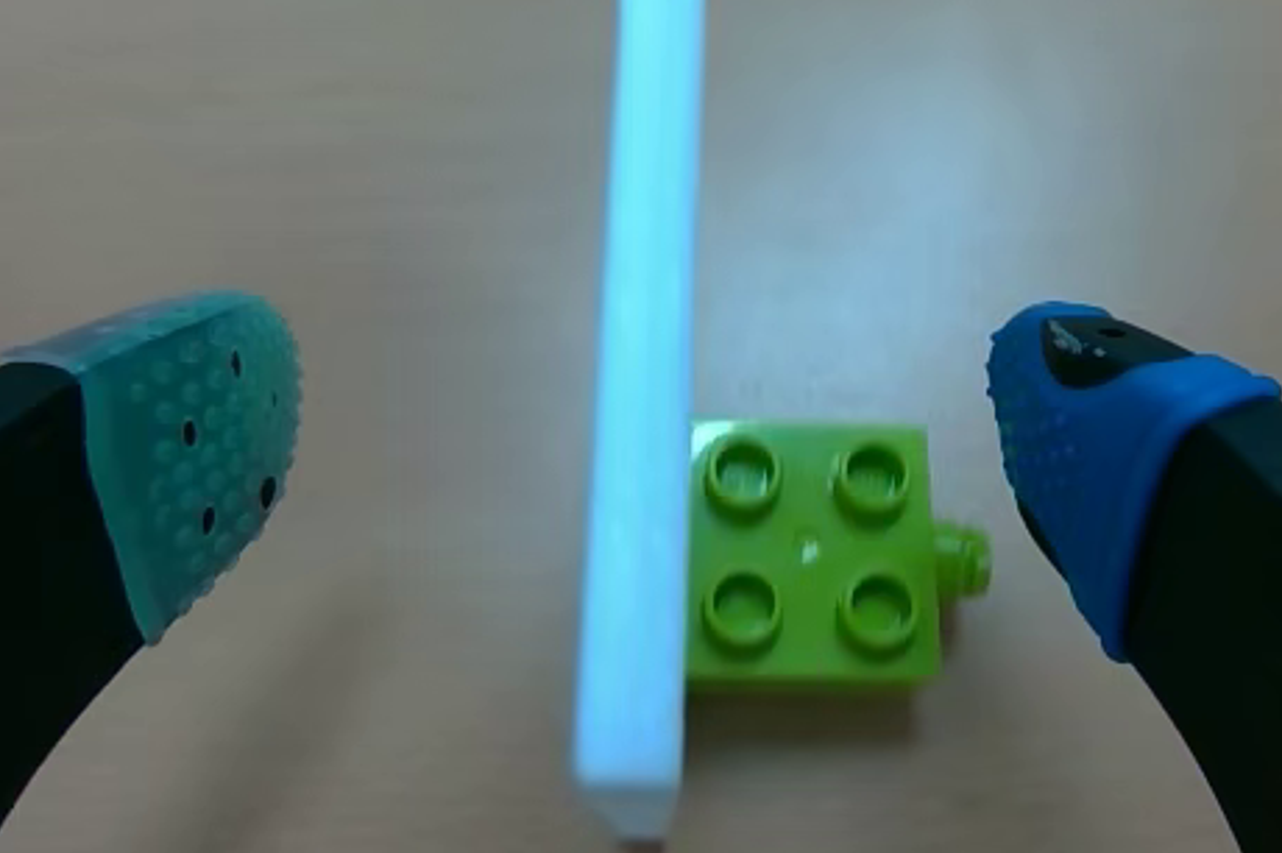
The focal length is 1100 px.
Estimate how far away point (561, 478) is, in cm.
16.0
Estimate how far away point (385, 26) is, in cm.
19.4
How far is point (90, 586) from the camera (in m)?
0.095
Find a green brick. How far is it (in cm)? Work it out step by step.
Position in the image: (812, 553)
Endpoints: (837, 422), (837, 687)
Span in pixels = 687 - 422 = 265 px
True span ~ 3.4 cm
Depth = focal length * true span / span in pixels = 1100 * 3.4 / 265 = 14.1 cm
